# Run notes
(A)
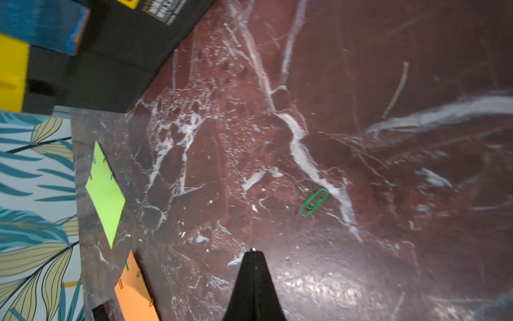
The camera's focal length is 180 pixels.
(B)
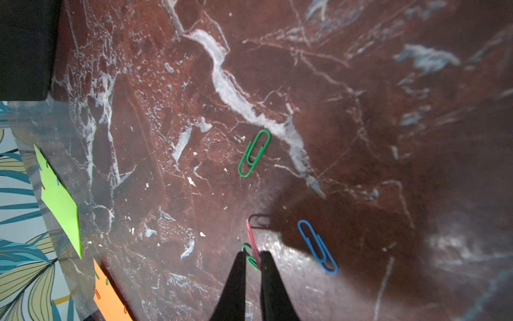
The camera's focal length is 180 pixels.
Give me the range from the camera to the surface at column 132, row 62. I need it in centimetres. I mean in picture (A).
24.9 cm
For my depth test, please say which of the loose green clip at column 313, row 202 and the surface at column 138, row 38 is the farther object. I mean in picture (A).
the surface at column 138, row 38
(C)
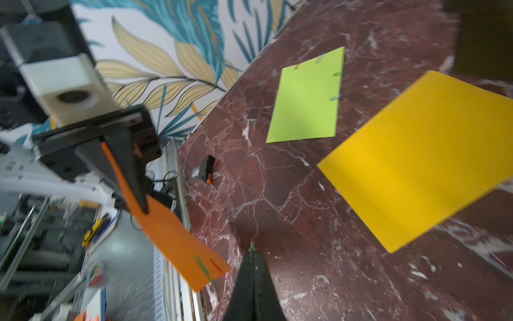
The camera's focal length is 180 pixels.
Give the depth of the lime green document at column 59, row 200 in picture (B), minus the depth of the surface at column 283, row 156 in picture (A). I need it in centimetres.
21.0 cm
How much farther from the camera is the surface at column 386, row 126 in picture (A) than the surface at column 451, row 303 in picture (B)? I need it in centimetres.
5.4 cm
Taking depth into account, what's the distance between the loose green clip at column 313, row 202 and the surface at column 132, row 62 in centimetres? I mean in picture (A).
28.7 cm
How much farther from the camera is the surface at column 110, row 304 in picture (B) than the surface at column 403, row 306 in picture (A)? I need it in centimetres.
19.9 cm
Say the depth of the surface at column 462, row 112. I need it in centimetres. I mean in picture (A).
10.2 cm
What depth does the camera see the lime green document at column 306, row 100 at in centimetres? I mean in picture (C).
39.5 cm
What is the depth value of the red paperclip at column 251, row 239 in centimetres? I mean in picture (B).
11.4 cm
